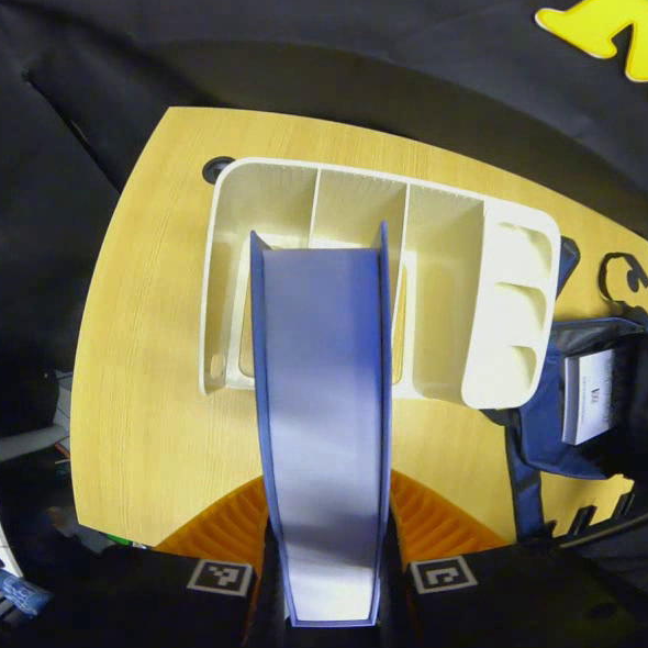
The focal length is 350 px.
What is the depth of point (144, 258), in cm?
39.8
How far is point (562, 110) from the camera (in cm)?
29.5
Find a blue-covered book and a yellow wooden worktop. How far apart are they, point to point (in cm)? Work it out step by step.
Blue-covered book: at (322, 411), depth: about 9.5 cm
Yellow wooden worktop: at (137, 411), depth: about 38.1 cm
Offset in the image plane: about 26.7 cm
Depth offset = 38.1 - 9.5 = 28.6 cm
Straight-line distance = sqrt(offset in the image plane^2 + depth offset^2) = sqrt(26.7^2 + 28.6^2) = 39.1 cm
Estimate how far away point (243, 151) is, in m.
0.435
